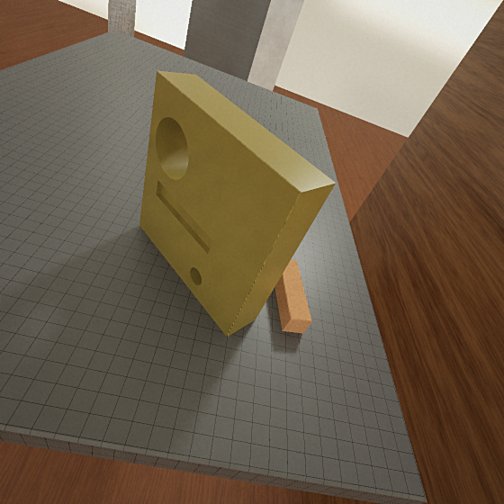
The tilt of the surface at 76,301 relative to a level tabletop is 0°.
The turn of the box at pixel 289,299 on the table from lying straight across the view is 85°.
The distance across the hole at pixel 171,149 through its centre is 49 millimeters.
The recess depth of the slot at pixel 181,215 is 6 millimeters.
